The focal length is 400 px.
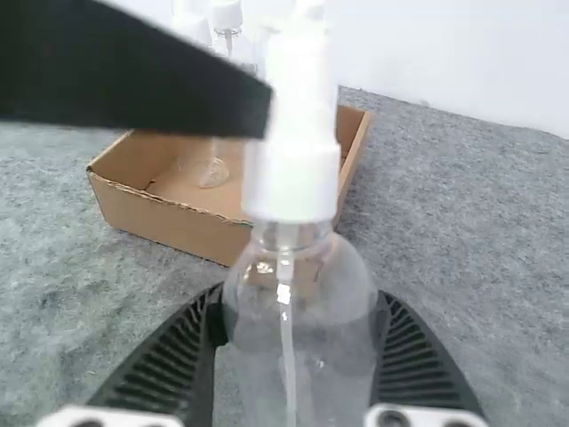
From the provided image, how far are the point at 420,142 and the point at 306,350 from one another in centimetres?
36.3

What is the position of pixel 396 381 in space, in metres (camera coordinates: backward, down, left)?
(-0.087, 0.036, -0.023)

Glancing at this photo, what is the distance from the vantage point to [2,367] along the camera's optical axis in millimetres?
228

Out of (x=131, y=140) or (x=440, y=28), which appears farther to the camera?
(x=440, y=28)

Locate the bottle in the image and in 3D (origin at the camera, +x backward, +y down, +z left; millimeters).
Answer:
(298, 303), at (-107, 24, -2)

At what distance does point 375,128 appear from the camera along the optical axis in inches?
17.52

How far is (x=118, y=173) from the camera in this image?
12.11 inches

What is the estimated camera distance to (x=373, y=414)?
7.9cm

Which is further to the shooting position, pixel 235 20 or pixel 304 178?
pixel 235 20

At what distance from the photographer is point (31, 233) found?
0.31 metres

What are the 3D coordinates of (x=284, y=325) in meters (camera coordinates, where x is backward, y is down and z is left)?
(-0.109, 0.030, 0.002)

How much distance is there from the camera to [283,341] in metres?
0.11

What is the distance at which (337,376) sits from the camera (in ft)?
0.38

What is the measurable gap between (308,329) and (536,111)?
0.49m

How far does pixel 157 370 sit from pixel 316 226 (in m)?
0.05

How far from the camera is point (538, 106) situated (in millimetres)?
476

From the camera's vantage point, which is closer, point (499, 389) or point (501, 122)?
point (499, 389)

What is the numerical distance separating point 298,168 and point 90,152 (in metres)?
0.34
